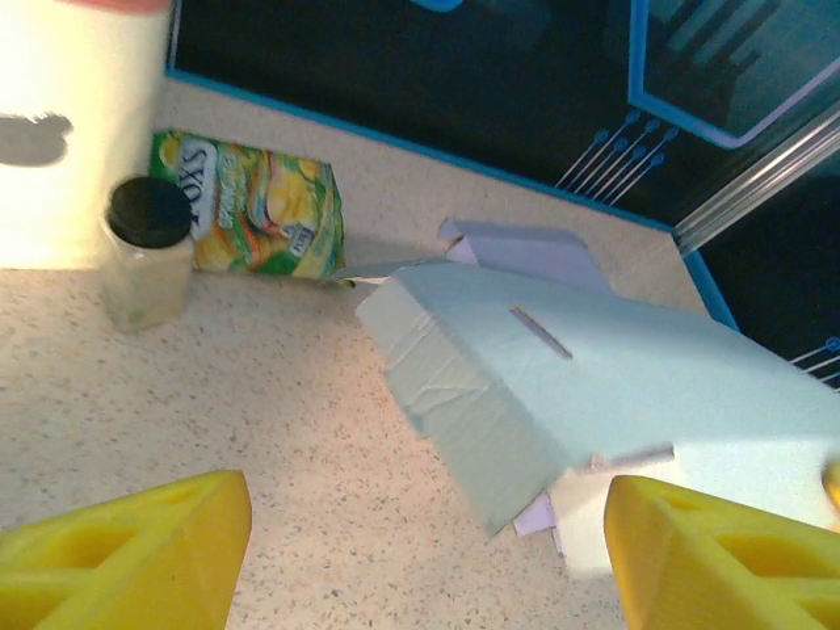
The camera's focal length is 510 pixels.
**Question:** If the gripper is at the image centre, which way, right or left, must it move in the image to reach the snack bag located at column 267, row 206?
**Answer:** left

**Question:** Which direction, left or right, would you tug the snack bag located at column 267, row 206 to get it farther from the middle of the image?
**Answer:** left

